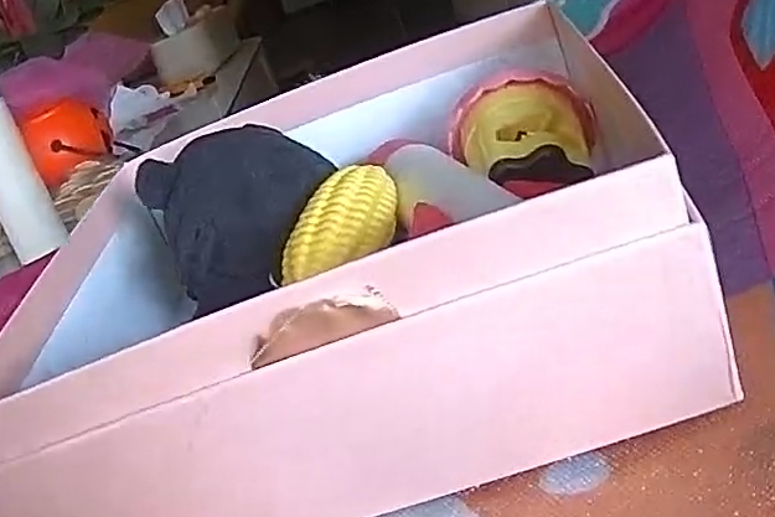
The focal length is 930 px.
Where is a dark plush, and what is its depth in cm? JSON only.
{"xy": [232, 197], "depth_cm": 30.4}
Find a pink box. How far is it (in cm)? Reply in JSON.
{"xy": [114, 427], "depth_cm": 21.3}
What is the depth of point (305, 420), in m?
0.218
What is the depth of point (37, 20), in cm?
155.9
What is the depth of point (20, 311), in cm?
26.2
